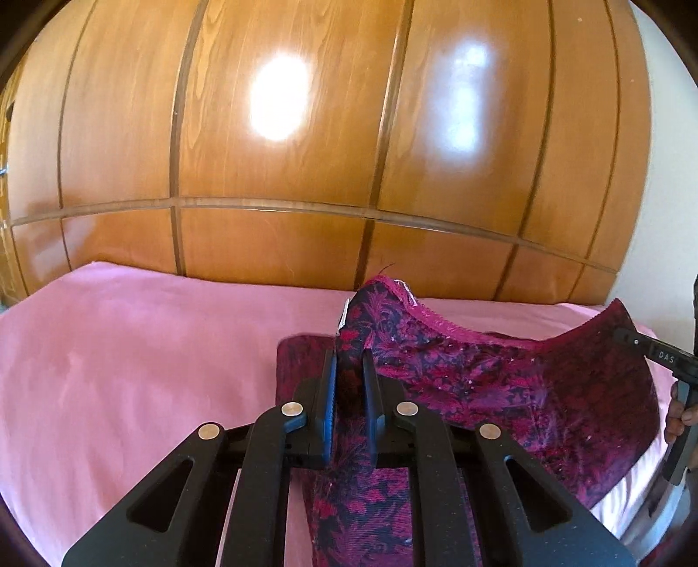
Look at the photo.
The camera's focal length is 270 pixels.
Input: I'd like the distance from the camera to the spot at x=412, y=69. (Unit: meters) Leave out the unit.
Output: 0.371
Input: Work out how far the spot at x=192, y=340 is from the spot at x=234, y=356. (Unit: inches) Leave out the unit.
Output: 2.9
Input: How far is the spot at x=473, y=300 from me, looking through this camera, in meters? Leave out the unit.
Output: 0.662
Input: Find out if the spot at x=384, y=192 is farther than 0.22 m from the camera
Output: Yep.
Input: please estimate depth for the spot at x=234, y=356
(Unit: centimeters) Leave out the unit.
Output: 33.0
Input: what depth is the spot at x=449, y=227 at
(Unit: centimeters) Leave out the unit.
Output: 55.4
